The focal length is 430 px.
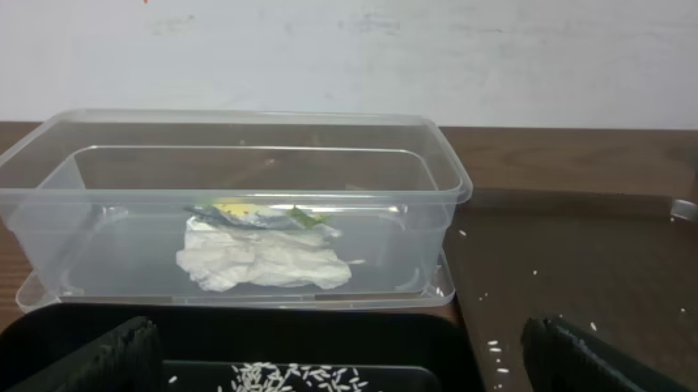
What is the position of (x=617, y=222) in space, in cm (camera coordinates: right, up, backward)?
(27.3, -2.7, -43.5)

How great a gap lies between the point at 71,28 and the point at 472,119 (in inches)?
21.93

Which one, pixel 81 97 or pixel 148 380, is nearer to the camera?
pixel 148 380

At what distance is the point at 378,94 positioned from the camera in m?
0.602

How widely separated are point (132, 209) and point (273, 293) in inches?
4.59

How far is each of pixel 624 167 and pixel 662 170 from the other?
0.156 ft

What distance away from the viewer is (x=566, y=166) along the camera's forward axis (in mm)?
546

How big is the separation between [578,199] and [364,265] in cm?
27.3

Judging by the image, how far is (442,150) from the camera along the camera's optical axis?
33.8cm

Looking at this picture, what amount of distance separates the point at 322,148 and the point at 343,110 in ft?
0.764

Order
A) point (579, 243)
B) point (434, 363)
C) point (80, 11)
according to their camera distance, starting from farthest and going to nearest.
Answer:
point (80, 11), point (579, 243), point (434, 363)

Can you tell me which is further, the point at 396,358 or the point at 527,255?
the point at 527,255

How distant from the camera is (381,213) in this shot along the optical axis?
0.293 metres

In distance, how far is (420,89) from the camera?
60.5 centimetres

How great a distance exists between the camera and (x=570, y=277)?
1.191ft

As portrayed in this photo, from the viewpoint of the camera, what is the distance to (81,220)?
0.267m

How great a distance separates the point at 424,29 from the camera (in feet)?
1.846

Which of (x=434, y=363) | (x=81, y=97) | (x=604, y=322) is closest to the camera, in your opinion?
(x=434, y=363)

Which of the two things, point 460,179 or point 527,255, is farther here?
point 527,255

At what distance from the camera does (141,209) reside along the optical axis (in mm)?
271

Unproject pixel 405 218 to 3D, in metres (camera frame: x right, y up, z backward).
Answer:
(0.039, -0.016, -0.297)

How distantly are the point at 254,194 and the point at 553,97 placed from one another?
0.529 m

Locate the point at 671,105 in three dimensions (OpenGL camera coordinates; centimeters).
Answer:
(49.5, 14.0, -65.4)
